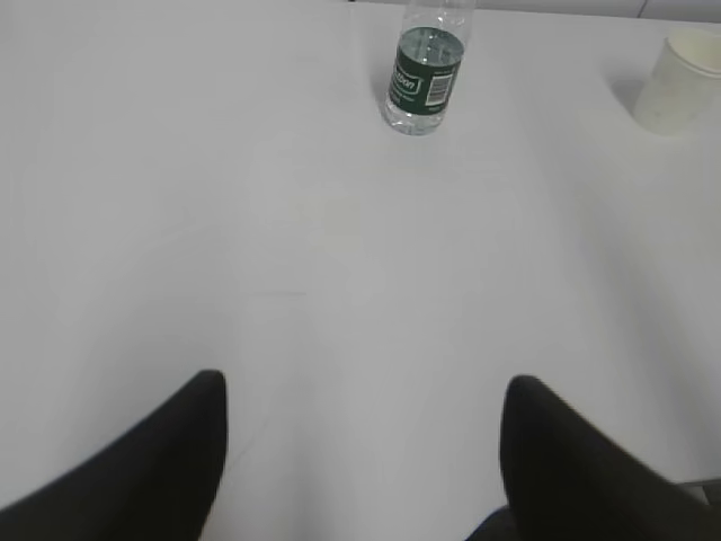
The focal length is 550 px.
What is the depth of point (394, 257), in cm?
43.5
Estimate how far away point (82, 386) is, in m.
0.35
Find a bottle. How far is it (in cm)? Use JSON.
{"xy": [427, 71], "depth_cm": 47.4}
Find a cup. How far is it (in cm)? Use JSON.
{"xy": [679, 80], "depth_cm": 53.0}
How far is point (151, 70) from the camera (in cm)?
54.9
